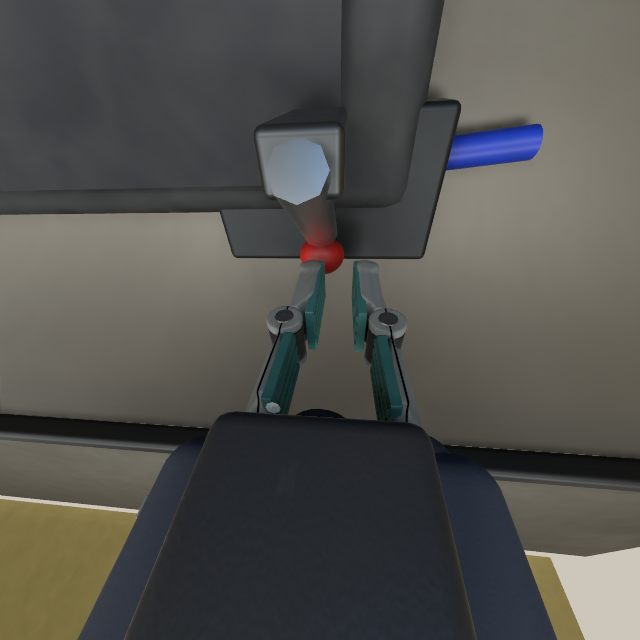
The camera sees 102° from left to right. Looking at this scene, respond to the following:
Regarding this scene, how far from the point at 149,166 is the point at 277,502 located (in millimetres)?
166

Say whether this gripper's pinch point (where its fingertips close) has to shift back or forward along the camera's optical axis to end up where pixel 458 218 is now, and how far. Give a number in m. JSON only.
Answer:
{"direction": "forward", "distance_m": 0.035}

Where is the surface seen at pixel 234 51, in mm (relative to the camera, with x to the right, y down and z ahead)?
(-34, -106, 101)

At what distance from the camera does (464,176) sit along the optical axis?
0.154 m

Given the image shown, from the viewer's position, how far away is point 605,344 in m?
0.233

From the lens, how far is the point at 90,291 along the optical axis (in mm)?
245

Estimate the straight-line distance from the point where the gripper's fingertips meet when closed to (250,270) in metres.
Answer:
0.106

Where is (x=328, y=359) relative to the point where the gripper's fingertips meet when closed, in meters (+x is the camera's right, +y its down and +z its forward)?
(0.000, 0.057, 0.147)

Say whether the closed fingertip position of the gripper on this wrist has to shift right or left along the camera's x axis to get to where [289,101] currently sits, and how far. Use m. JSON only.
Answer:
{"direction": "left", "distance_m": 0.023}

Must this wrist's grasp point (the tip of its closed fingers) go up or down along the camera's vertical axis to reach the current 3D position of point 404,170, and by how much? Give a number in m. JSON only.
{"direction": "up", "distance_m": 0.063}

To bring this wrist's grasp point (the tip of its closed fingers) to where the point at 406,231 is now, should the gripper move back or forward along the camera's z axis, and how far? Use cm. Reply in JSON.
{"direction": "forward", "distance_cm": 1.9}

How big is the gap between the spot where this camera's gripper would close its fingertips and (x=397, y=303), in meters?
0.104

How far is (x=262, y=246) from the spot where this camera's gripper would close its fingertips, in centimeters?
6.8

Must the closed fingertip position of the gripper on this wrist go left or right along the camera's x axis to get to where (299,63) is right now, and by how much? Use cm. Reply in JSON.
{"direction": "left", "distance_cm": 1.8}

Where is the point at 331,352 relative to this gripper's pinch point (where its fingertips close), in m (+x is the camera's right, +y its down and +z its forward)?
(0.003, 0.048, 0.139)

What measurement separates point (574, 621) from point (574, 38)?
29.170 feet

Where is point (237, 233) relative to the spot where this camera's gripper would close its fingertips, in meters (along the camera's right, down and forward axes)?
(-0.063, -0.042, 0.030)

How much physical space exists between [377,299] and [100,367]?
39.0 centimetres

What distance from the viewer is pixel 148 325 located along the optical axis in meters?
0.271

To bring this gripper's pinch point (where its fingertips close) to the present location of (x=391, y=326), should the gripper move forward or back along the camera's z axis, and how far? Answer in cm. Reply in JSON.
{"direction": "back", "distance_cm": 3.8}
